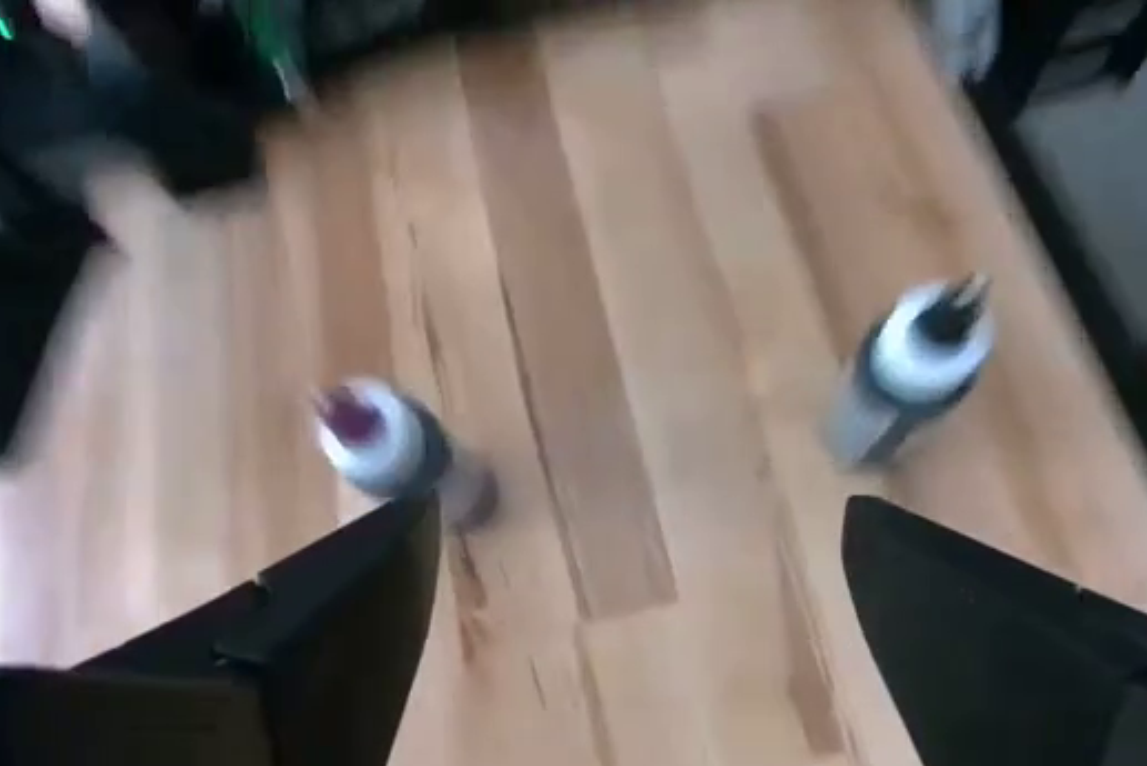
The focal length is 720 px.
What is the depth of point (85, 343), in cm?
35.6
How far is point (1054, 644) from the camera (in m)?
0.066
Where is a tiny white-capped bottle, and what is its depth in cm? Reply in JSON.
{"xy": [912, 369], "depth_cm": 20.4}
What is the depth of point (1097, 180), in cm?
115.0
